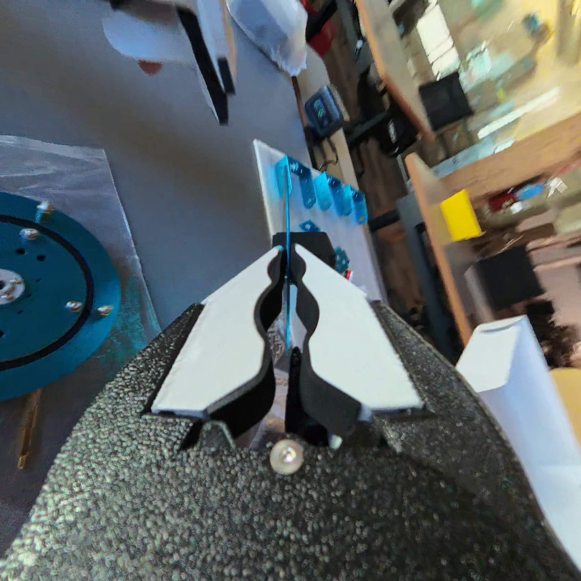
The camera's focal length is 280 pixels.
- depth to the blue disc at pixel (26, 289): 167 mm
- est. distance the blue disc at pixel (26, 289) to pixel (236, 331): 162 mm
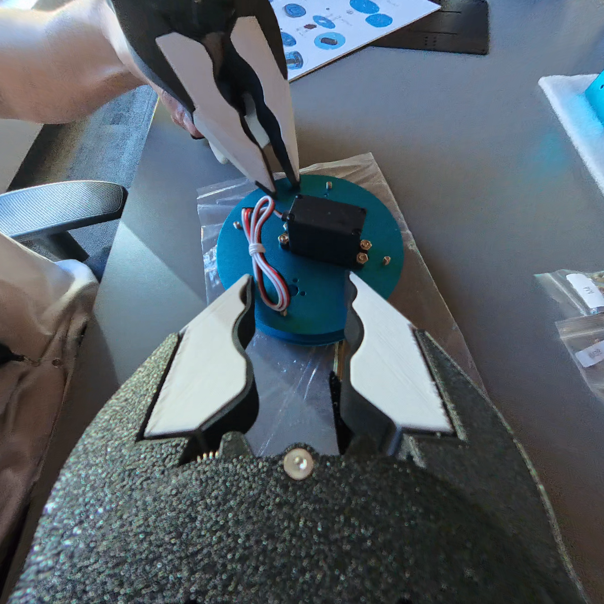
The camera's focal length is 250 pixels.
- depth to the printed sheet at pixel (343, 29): 336 mm
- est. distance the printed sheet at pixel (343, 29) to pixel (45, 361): 533 mm
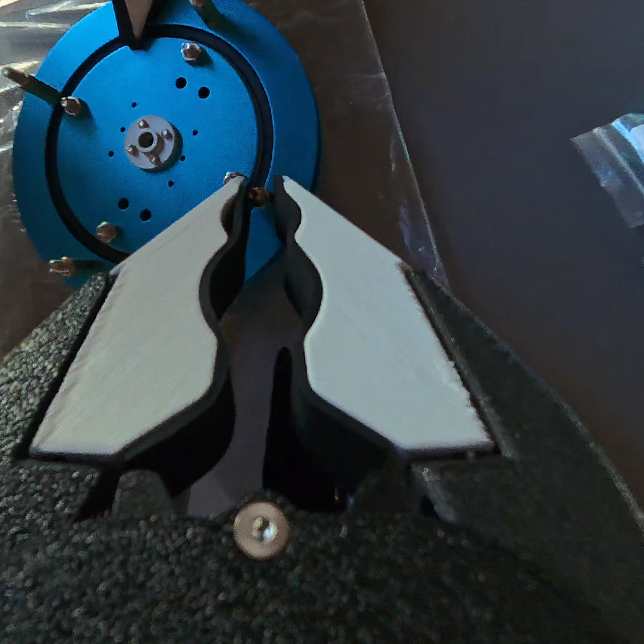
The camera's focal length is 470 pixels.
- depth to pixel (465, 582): 56 mm
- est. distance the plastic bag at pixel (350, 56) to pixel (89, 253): 136 mm
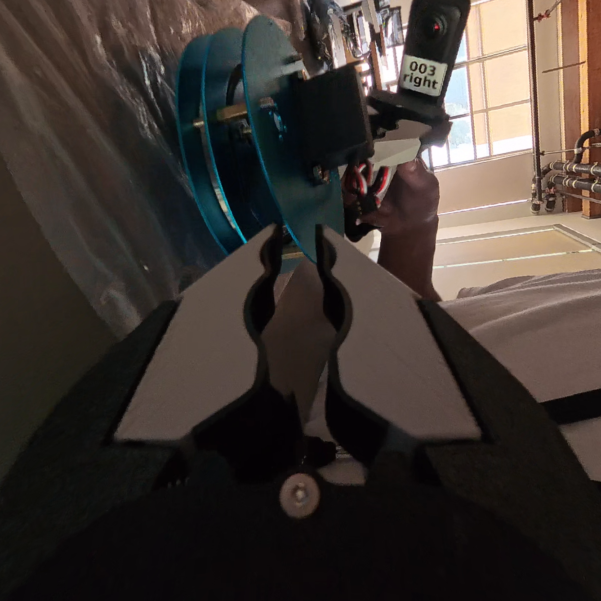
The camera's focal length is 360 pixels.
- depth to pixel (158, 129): 139 mm
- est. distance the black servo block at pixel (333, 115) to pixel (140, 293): 116 mm
